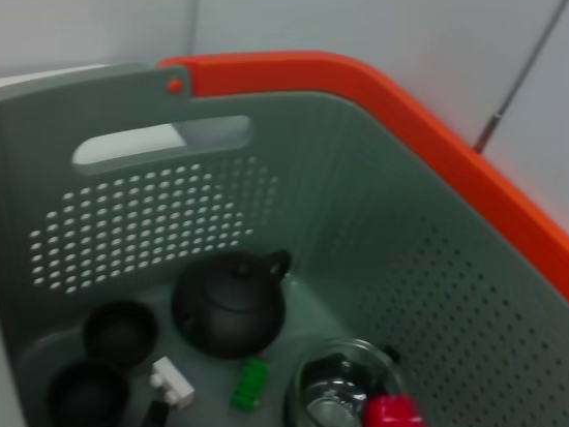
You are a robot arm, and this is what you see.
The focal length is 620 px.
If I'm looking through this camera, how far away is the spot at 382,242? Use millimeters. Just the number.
423
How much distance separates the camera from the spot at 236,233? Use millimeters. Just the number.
473
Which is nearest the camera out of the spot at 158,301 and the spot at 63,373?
spot at 63,373
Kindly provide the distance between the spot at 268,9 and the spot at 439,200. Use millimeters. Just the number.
266
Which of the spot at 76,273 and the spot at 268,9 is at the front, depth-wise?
spot at 76,273
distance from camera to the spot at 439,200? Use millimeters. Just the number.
372
